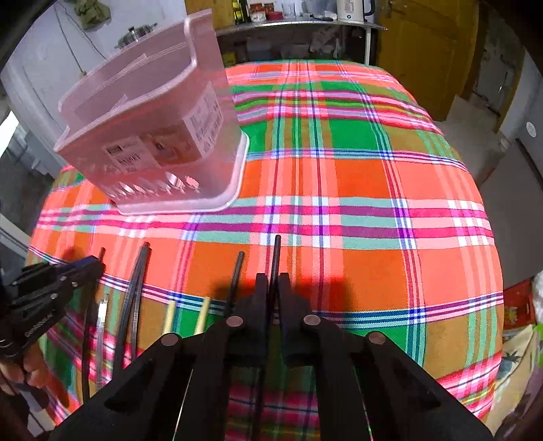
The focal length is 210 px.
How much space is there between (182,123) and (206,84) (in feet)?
0.114

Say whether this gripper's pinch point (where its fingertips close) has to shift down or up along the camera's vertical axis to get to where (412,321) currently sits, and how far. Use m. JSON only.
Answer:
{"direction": "down", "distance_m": 0.023}

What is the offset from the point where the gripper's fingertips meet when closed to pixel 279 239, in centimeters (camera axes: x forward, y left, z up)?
(1.6, -0.5, 2.8)

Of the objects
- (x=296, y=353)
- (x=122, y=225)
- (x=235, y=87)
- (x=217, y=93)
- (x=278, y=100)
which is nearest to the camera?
(x=296, y=353)

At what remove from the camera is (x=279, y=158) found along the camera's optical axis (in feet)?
0.591

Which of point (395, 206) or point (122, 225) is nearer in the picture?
point (395, 206)

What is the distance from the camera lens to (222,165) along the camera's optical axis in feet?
0.484

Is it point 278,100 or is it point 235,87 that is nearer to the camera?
point 278,100

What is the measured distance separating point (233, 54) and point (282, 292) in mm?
1514

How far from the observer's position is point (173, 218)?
170 mm

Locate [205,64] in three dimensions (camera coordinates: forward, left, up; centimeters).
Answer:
(9.7, 4.0, 10.2)

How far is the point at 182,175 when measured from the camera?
0.445 feet

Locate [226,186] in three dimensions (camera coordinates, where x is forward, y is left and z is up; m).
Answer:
(0.162, 0.035, 0.033)

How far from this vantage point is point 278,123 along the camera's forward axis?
0.197 metres

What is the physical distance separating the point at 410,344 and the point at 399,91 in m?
0.323

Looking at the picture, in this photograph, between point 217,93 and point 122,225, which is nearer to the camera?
point 217,93

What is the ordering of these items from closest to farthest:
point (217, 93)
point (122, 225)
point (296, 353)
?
point (296, 353) < point (217, 93) < point (122, 225)

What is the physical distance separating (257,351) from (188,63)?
0.518 feet

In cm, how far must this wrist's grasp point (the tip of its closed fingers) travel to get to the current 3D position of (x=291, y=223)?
4.7

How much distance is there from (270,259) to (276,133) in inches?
4.97

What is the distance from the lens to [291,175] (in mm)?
170

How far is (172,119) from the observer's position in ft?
0.297

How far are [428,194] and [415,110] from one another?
141 mm

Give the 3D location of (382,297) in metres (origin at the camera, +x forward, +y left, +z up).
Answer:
(0.113, -0.071, -0.044)

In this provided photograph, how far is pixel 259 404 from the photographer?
96mm

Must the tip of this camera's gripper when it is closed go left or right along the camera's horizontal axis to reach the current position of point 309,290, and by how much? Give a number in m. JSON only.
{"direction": "right", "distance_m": 0.024}

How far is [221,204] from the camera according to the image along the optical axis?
0.547ft
